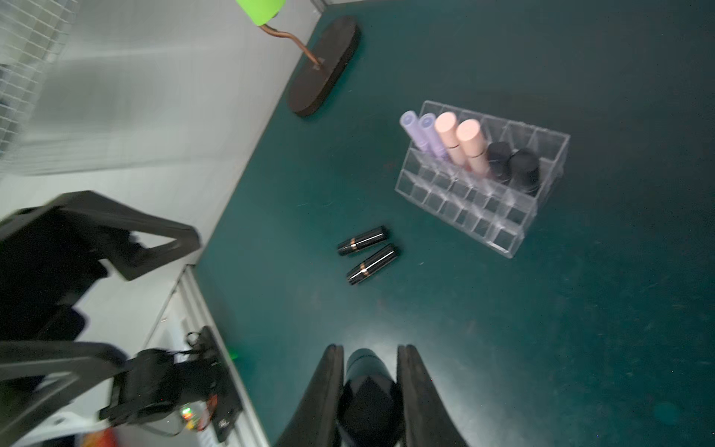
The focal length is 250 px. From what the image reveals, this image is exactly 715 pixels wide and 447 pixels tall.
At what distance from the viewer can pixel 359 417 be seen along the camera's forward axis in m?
0.065

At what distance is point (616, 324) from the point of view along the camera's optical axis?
8.26 inches

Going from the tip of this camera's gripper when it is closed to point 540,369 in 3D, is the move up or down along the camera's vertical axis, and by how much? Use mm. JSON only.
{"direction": "down", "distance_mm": 78}

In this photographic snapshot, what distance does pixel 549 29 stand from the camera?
309 millimetres

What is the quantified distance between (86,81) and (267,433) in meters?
0.614

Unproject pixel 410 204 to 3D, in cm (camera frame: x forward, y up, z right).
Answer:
(34.8, 1.7, 6.4)

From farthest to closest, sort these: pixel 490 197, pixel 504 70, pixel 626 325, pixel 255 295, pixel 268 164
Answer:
1. pixel 268 164
2. pixel 255 295
3. pixel 504 70
4. pixel 490 197
5. pixel 626 325

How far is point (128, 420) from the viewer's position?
33.3cm

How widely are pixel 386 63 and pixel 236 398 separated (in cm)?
59.5

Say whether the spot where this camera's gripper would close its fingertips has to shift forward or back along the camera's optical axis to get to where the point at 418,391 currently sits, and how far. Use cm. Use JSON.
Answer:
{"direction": "back", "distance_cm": 3.6}

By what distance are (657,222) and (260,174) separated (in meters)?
0.625

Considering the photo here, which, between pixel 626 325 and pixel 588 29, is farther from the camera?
pixel 588 29

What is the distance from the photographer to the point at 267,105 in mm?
628

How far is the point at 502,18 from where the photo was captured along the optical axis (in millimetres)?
350

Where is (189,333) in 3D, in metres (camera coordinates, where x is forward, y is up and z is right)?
(0.511, -0.222, -0.359)

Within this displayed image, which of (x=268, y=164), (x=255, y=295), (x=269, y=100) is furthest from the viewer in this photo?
(x=269, y=100)

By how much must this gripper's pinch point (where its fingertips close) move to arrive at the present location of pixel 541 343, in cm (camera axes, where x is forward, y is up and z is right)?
(13.7, -5.8, 16.3)

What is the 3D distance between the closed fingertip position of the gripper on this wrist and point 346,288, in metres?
0.278

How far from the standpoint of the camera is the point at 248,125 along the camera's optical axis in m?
0.618

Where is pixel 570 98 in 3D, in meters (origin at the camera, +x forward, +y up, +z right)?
(0.275, 0.122, 0.226)

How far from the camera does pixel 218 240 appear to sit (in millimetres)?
613

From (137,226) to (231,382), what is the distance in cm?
37.2

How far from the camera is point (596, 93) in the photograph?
0.263 m

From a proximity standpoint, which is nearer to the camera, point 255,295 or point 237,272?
point 255,295

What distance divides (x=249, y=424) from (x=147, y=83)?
0.593 m

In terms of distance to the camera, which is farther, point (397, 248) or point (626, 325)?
point (397, 248)

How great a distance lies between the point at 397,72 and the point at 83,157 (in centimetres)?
59.3
